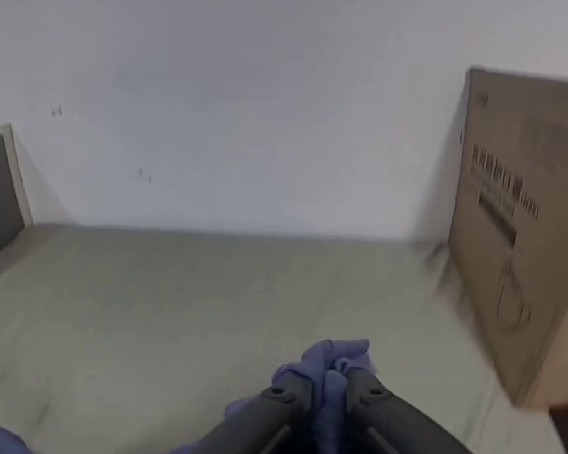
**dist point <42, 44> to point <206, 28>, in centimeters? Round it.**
About 60 centimeters.

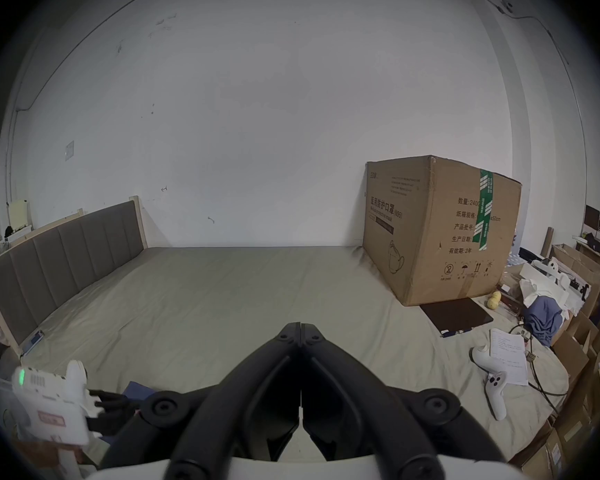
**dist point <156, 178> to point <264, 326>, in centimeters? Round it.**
About 118 centimeters.

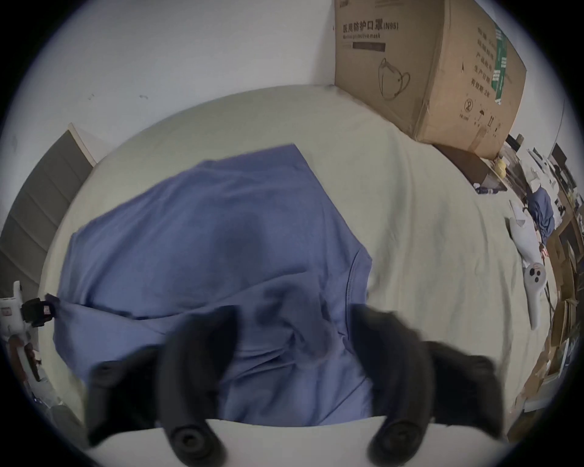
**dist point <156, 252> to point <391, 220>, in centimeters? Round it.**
About 28 centimeters.

